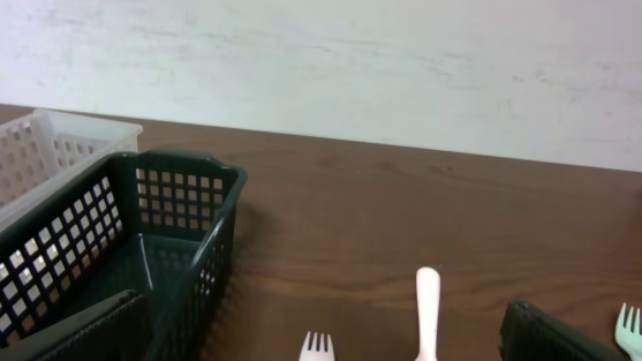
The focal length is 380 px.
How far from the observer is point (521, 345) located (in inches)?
3.34

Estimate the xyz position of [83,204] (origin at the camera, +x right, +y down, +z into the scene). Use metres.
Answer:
(-0.186, 0.019, 0.291)

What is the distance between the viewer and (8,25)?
21.43 inches

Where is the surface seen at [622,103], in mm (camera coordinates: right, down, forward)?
(469, -120, 575)

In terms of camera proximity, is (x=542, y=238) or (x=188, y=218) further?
(x=542, y=238)

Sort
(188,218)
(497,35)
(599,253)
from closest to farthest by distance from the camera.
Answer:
(188,218)
(599,253)
(497,35)

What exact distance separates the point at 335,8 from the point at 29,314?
1.556ft

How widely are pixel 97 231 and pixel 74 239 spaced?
1.67 inches

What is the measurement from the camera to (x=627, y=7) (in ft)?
1.67

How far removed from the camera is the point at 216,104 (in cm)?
59.0

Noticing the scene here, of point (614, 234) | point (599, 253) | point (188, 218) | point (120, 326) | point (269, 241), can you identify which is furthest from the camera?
point (614, 234)

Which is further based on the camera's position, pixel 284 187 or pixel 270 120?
pixel 270 120

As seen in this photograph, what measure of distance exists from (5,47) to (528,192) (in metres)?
0.80

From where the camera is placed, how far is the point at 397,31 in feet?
1.74

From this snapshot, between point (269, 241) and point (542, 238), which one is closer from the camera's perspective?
point (269, 241)

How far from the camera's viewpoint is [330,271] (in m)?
0.35

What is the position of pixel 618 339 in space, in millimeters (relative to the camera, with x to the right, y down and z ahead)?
(250, 134, 307)

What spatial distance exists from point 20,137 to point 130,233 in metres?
0.14

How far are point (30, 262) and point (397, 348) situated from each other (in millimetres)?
266

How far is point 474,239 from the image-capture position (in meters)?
0.42

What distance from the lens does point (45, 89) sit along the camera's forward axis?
0.59m

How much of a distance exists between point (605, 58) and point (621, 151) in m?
0.17

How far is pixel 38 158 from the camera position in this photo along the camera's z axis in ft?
1.25
